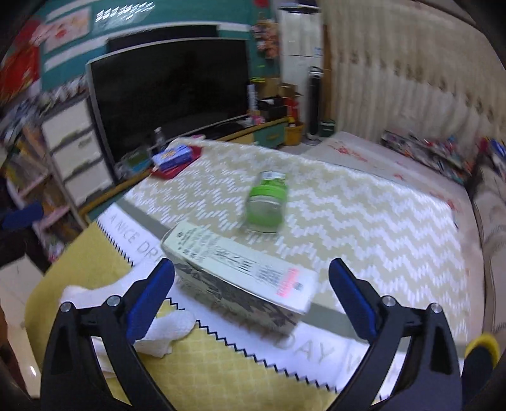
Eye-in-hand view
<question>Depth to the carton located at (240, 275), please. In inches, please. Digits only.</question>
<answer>4.6</answer>
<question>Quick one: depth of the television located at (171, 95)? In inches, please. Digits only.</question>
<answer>49.1</answer>
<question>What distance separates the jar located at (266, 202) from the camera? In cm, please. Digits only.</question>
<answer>21.7</answer>
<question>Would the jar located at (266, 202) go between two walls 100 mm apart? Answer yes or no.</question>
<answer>Yes.</answer>
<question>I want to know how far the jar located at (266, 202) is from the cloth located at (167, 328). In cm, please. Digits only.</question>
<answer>16.3</answer>
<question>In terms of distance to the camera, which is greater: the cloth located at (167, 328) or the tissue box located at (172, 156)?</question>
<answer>tissue box</answer>
